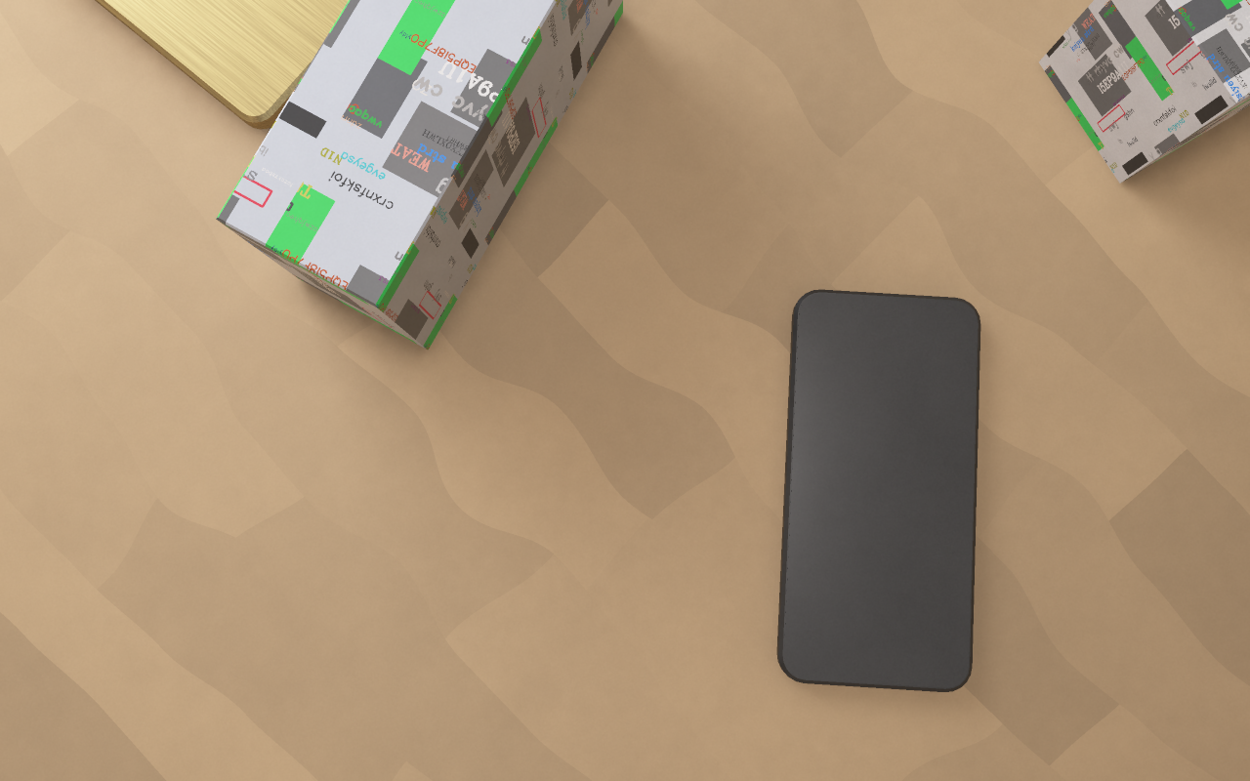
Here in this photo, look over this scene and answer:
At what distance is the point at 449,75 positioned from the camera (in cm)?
37.9

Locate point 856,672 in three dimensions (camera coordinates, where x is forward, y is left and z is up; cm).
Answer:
(44.1, -9.2, -11.2)

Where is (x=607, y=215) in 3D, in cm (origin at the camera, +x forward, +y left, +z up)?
(47.1, 0.7, 7.5)

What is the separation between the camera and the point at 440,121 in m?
0.38

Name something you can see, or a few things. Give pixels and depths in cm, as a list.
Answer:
- phone (880,491): 44.9 cm

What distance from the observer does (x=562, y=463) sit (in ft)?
1.51

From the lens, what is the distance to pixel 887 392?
454mm

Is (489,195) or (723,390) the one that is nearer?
(489,195)

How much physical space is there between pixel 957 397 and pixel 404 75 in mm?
250

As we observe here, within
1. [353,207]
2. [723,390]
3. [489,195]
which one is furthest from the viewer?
[723,390]

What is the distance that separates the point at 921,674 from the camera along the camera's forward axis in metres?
0.44

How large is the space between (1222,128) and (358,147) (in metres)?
0.36

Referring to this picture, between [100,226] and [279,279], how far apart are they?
81 millimetres

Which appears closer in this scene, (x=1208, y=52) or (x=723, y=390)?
(x=1208, y=52)

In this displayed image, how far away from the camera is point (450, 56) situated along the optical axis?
380 millimetres

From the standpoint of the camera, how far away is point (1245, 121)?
1.557ft

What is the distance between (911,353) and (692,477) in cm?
10.3

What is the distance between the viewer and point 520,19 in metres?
0.38
